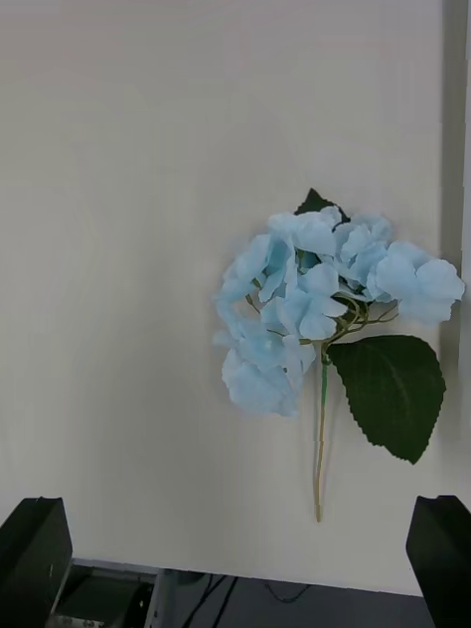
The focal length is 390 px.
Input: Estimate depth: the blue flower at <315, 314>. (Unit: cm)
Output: 25.2 centimetres
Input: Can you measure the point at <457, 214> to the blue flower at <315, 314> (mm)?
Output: 141 millimetres
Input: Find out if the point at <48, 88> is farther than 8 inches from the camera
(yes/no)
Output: yes
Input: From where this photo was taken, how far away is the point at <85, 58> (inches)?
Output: 12.3 inches
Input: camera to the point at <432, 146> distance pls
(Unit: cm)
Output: 28.2 centimetres
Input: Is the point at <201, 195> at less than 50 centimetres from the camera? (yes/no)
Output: yes
